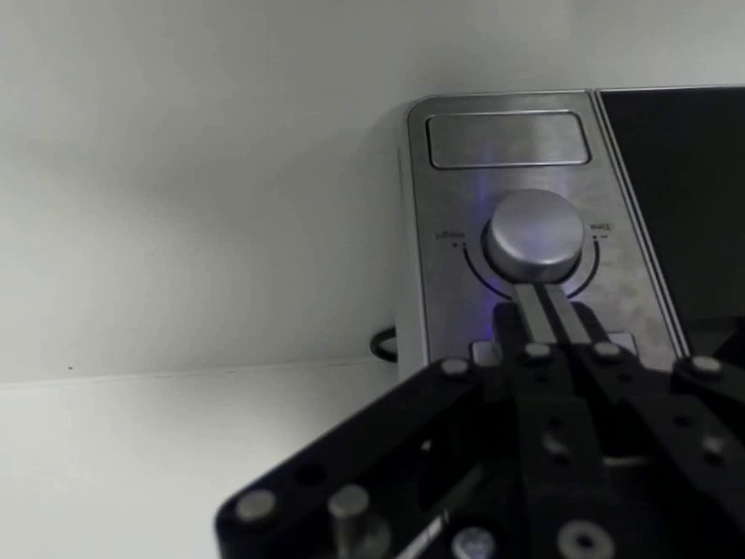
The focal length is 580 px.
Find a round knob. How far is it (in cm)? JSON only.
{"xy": [536, 225], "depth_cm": 18.4}
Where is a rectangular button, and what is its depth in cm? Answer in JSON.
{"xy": [524, 138], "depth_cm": 22.0}
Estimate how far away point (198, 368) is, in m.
0.466
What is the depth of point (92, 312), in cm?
37.8
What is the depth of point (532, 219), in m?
0.185
